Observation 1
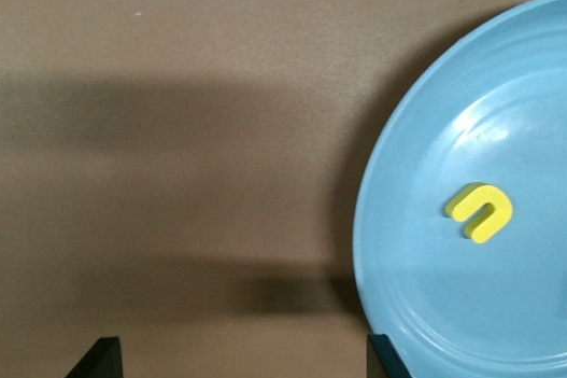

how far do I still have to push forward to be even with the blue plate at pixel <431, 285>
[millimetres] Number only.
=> 36
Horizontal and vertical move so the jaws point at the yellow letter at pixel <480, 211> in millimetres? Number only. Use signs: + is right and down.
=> (107, -46)
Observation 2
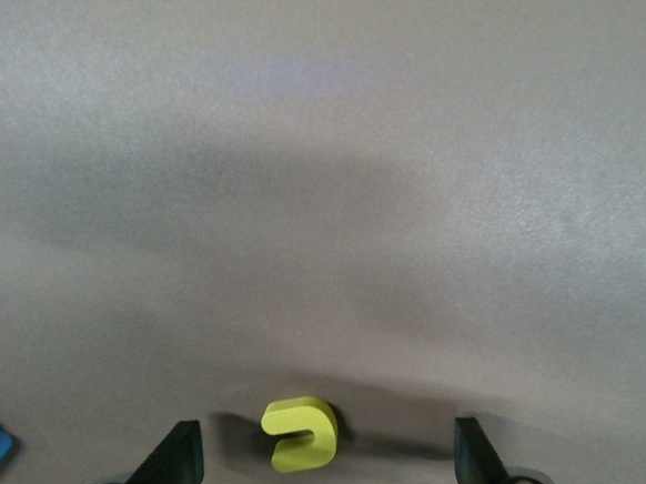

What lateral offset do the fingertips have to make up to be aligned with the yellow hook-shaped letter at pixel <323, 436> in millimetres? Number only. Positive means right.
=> -1
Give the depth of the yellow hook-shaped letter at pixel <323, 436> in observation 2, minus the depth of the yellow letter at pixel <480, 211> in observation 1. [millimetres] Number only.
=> -46
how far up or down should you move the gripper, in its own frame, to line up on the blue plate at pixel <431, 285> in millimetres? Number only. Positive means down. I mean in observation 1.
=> -9
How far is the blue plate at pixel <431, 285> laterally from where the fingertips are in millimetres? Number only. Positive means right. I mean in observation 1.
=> 88
